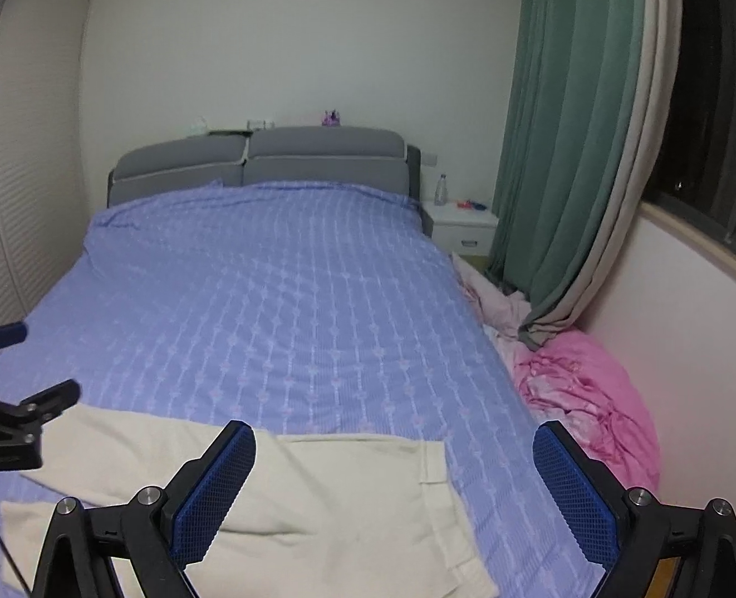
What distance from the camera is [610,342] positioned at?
1.244 metres

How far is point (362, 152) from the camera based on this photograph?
1.805m

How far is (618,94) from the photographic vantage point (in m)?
0.908

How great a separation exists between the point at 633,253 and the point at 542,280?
0.512 meters

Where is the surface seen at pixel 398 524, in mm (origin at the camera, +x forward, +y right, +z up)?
(435, 40, -338)

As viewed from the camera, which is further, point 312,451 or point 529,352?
point 529,352

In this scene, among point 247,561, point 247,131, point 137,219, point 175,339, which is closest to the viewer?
point 247,561

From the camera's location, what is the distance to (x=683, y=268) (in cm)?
84.6

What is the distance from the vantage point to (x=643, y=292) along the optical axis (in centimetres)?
105.3

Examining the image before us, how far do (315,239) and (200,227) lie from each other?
530mm

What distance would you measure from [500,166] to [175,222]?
79.27 inches

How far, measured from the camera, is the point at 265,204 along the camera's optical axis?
60.10 inches

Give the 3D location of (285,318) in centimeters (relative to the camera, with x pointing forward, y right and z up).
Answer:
(89.0, -21.9, -5.1)

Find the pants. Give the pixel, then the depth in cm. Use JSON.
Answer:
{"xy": [333, 489], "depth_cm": 48.7}

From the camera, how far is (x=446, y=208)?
219.4 centimetres

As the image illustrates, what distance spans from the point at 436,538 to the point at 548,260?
4.686ft

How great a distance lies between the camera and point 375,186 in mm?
1782

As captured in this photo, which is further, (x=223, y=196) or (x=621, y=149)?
(x=223, y=196)
